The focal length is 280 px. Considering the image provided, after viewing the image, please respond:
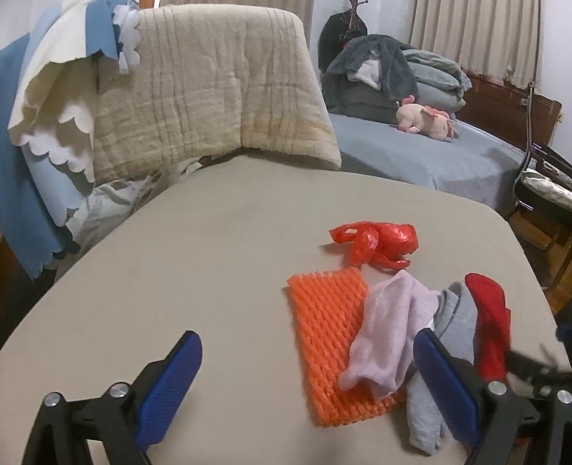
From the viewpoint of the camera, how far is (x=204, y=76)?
1.189ft

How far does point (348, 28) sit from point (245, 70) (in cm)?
262.2

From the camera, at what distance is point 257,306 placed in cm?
22.2

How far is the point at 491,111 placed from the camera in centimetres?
176.2

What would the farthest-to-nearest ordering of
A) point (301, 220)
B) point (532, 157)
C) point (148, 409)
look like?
point (532, 157) > point (301, 220) > point (148, 409)

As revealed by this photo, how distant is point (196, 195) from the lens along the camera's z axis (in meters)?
0.378

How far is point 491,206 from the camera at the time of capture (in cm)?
102.2

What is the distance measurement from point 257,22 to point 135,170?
30.7 cm

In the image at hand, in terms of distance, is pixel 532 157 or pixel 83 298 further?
pixel 532 157

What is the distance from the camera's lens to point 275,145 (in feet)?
1.531

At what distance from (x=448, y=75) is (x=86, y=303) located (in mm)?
1674

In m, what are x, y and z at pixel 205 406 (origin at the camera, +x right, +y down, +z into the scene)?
(-0.055, 0.112, 0.147)

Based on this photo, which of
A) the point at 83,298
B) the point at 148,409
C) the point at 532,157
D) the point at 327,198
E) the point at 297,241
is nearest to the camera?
the point at 148,409

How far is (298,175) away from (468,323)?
0.349m

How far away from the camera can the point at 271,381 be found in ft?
0.548

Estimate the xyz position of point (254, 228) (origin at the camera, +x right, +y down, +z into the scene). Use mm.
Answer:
(-36, -5, 318)

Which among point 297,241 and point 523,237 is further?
point 523,237

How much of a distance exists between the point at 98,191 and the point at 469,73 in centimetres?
316.1

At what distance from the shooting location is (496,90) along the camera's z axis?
5.395 feet

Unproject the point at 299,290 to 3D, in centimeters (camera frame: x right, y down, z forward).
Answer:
(1.1, 4.7, 22.0)

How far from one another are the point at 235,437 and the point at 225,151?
43.6 cm

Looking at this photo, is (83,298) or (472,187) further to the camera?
(472,187)

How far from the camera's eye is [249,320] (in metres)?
0.210
